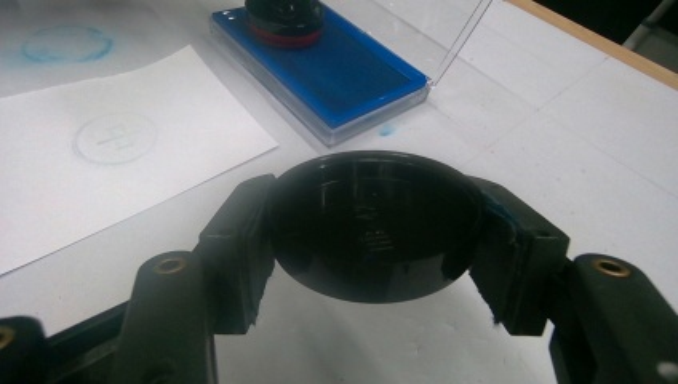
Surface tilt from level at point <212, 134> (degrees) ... 0
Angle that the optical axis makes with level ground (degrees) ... 51
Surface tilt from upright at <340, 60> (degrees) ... 89
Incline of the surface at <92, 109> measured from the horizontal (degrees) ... 1
